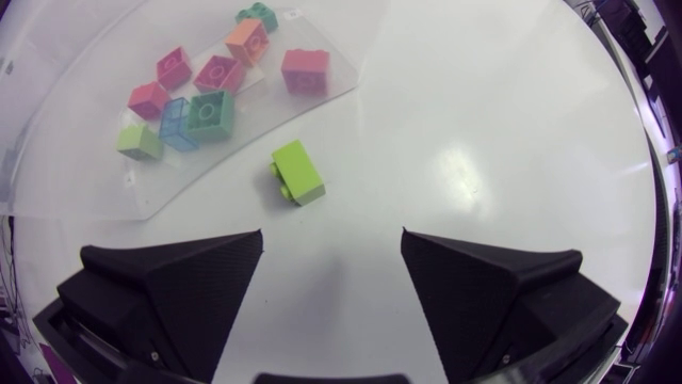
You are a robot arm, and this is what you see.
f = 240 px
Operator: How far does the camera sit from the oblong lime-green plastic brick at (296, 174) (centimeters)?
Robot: 13.6
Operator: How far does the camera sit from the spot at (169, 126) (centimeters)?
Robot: 15.1
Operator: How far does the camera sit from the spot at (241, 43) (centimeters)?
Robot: 16.5
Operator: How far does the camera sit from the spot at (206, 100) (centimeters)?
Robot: 16.1
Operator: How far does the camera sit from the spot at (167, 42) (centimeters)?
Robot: 19.3
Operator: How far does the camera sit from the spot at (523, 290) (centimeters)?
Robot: 3.5
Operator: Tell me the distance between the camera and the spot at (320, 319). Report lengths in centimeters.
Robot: 14.2
